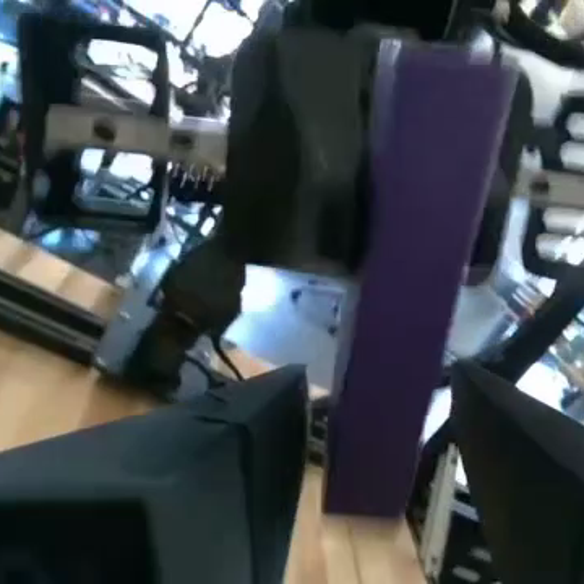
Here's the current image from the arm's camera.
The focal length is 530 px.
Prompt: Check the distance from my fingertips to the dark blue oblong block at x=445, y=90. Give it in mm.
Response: 61 mm.

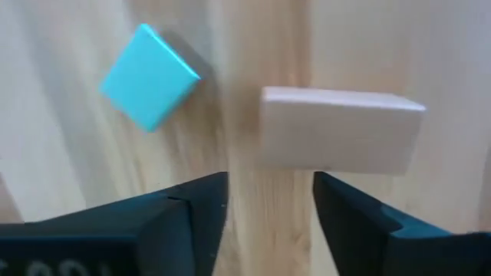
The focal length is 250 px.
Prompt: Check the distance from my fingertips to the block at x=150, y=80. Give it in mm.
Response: 68 mm.

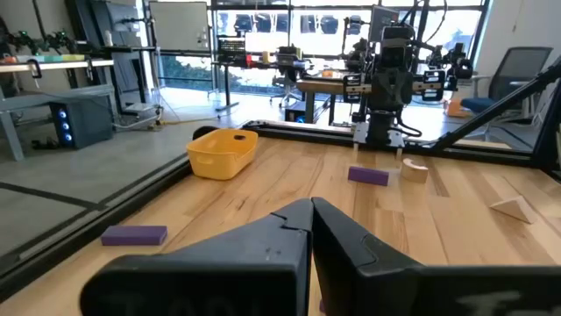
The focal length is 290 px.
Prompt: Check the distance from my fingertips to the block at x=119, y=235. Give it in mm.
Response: 342 mm.

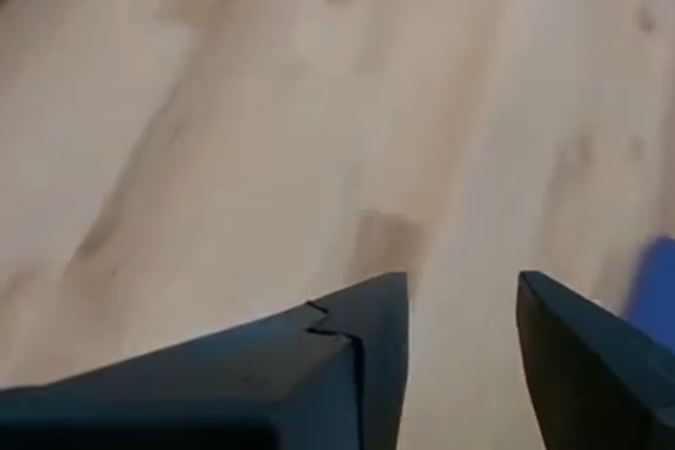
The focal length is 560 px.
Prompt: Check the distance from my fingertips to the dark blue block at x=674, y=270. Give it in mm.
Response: 169 mm.

